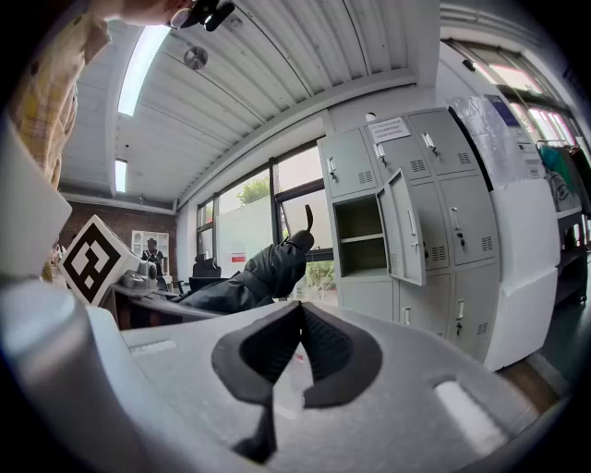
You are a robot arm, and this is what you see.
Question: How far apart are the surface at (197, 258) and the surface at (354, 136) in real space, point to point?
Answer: 306.7 centimeters

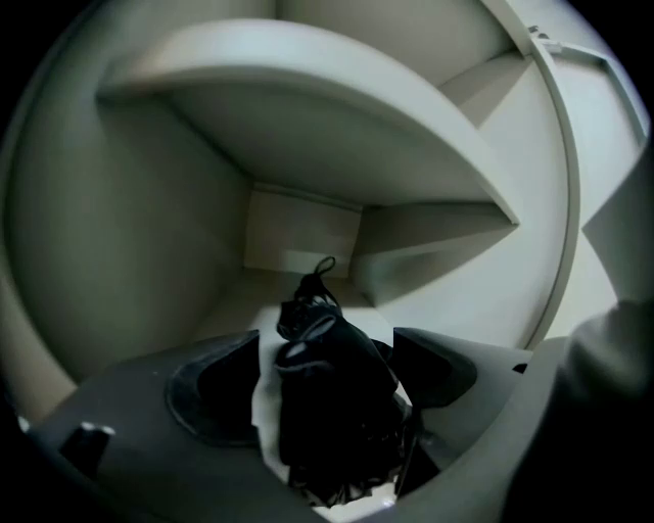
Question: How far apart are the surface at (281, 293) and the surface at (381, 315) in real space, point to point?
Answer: 20.8 centimeters

